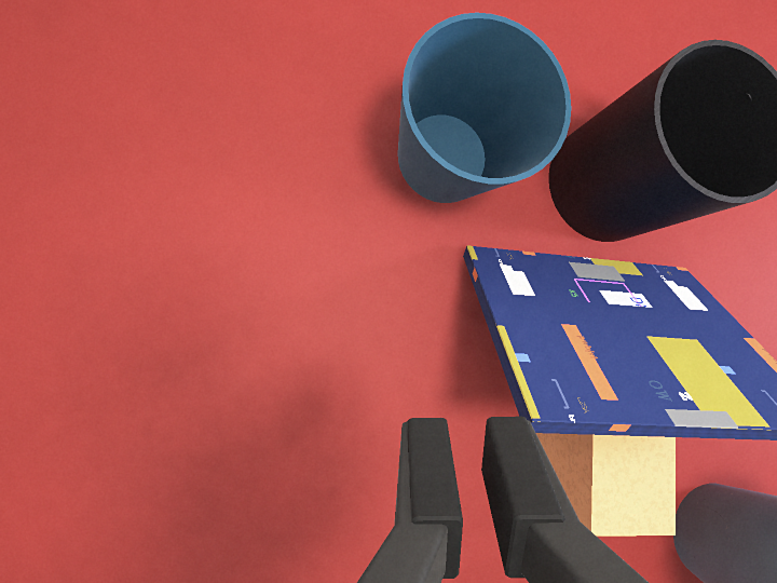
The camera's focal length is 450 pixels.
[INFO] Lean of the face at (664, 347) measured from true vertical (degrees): 45
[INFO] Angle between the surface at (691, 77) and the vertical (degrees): 0
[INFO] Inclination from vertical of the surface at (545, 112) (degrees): 10
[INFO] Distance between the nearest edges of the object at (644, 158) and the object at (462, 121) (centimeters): 3.3
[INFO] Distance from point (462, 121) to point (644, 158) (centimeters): 11.8
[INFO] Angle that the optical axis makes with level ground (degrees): 79
